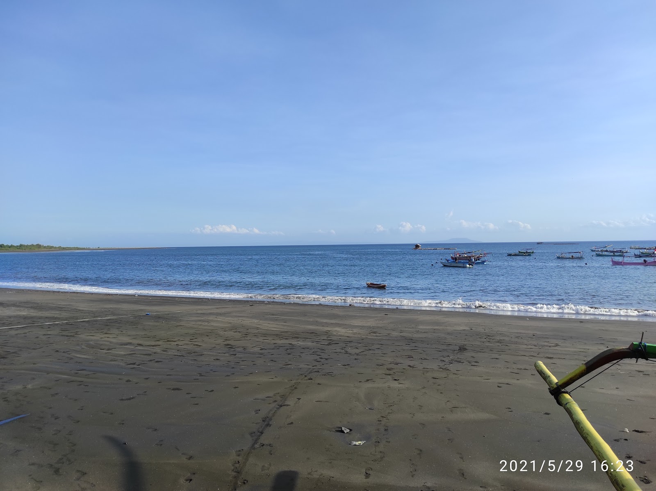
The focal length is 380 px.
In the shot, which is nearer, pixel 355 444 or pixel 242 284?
pixel 355 444

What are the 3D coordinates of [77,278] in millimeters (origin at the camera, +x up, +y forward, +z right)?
(-4039, 45625, -30440)

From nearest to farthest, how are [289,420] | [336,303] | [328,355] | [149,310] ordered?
[289,420] → [328,355] → [149,310] → [336,303]

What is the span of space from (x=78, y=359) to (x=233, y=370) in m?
4.24

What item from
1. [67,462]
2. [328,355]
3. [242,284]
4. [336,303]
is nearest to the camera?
[67,462]

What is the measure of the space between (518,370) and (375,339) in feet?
14.5

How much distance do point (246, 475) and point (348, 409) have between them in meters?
2.26

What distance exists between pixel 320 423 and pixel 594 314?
18.6 metres

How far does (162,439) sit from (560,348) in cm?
1063

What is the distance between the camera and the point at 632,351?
3.15 m

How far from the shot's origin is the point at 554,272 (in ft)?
175

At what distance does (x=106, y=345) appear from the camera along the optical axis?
36.2 feet

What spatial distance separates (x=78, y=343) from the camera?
11102mm

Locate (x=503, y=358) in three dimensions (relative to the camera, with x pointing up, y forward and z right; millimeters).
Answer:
(-2864, 9531, 4463)

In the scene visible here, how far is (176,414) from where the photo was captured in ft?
20.0

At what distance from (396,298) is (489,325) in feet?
36.4

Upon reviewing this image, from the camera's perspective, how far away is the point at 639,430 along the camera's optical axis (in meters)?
5.54

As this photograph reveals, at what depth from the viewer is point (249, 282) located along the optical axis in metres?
39.4

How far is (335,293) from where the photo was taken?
30.5m

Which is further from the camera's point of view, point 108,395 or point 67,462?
point 108,395

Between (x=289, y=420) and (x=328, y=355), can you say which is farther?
(x=328, y=355)

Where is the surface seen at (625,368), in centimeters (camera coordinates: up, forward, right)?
(-279, 853, 675)

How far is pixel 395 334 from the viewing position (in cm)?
1274
